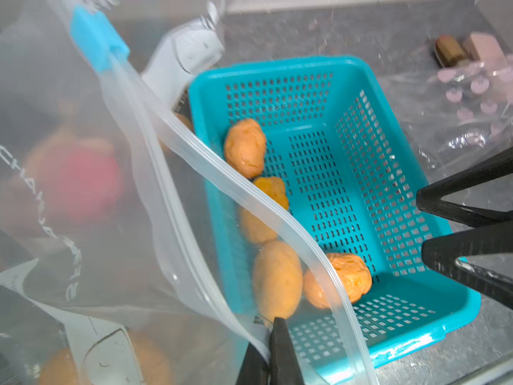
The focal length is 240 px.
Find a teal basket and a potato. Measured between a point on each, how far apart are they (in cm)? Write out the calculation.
Teal basket: at (340, 155), depth: about 40.8 cm
Potato: at (246, 139), depth: about 34.0 cm
Difference in the image plane: about 15.5 cm
Depth difference = 40.8 - 34.0 = 6.8 cm
Distance = sqrt(difference in the image plane^2 + depth difference^2) = sqrt(15.5^2 + 6.8^2) = 16.9 cm
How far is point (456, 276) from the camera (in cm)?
12.4
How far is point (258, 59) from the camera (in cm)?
47.3
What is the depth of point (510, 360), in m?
0.34
